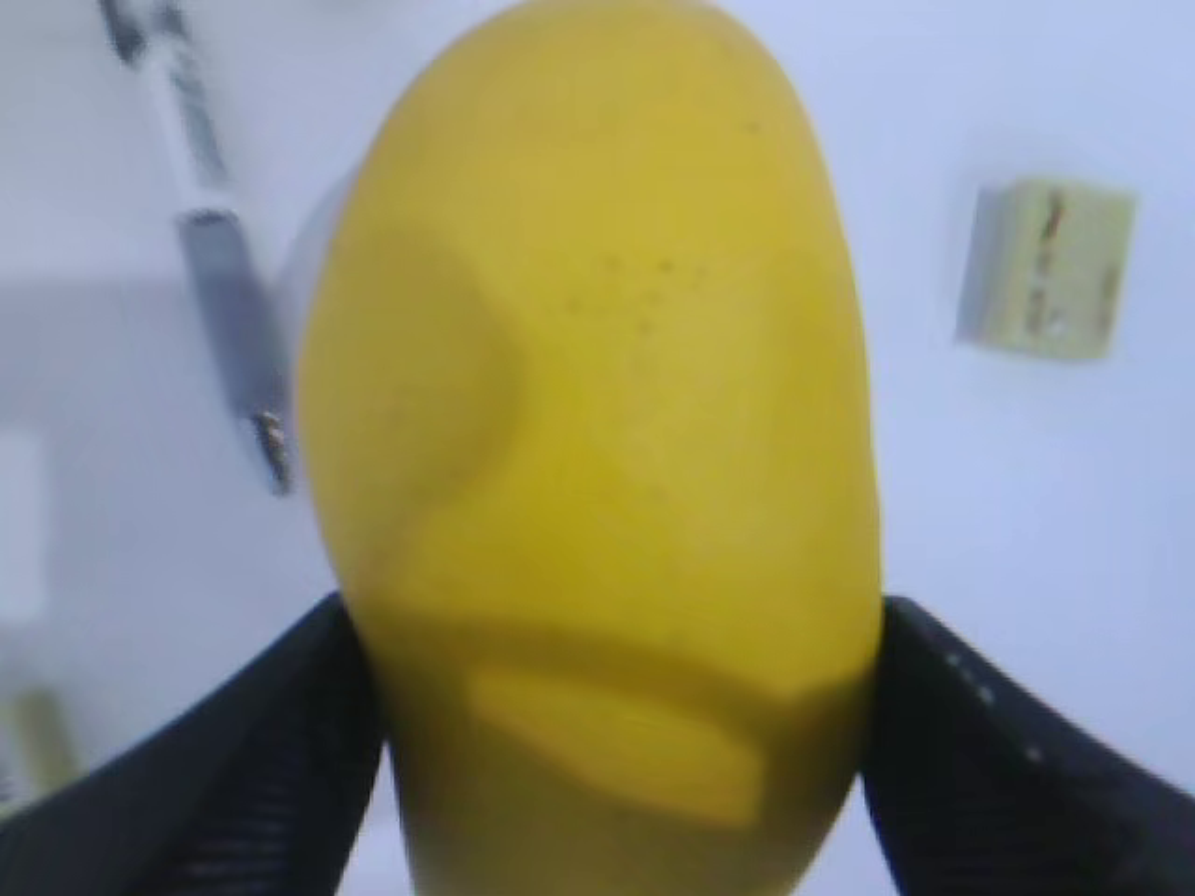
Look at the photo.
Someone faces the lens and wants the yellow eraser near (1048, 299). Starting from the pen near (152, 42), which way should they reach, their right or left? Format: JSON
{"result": "left"}

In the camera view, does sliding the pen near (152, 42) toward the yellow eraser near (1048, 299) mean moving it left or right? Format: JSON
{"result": "right"}

